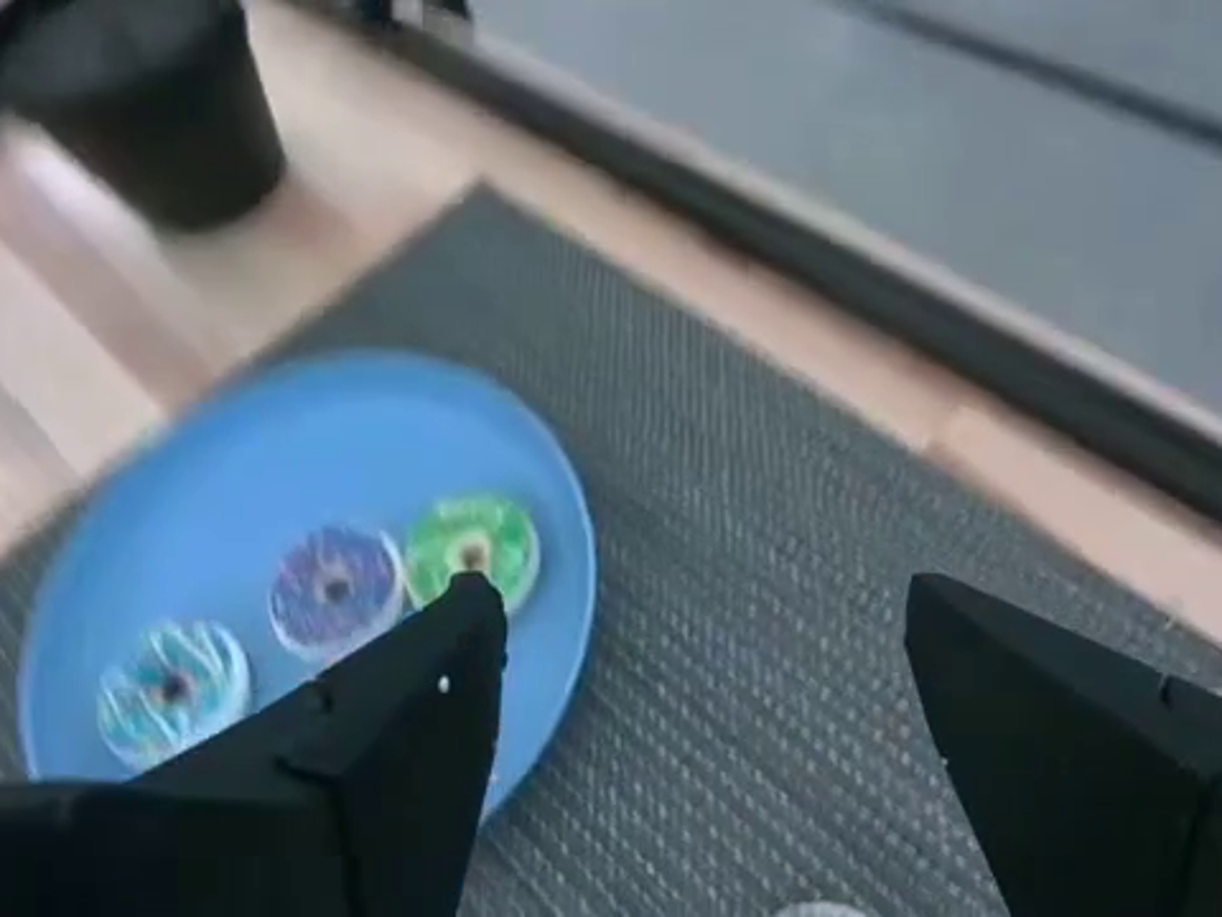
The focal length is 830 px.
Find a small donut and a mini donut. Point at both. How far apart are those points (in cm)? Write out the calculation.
Small donut: at (176, 691), depth ≈ 28.2 cm
Mini donut: at (334, 594), depth ≈ 29.2 cm
Offset across the image ≈ 6.0 cm
Depth offset = 29.2 − 28.2 = 1.0 cm
Total distance = √(offset across the image² + depth offset²) = √(6.0² + 1.0²) = 6.1 cm
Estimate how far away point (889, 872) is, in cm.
25.1
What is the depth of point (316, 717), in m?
0.068
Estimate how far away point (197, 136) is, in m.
0.373
